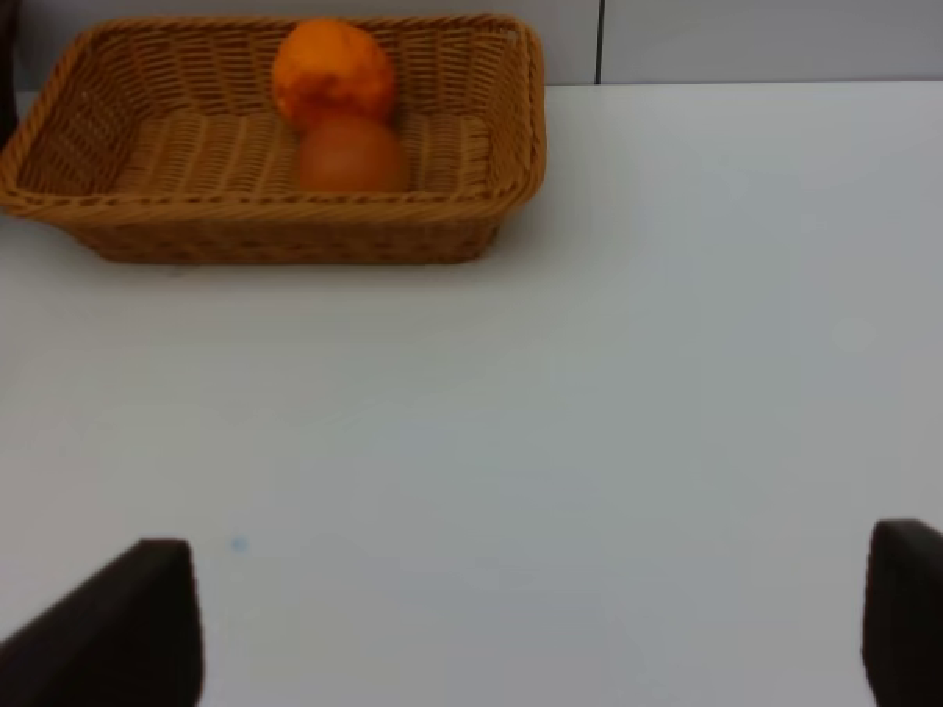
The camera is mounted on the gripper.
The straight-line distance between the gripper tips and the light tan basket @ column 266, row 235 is 42.7 cm.
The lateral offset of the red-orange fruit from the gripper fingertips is 8.5 cm to the left.
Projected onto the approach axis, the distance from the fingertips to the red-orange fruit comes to 43.1 cm.
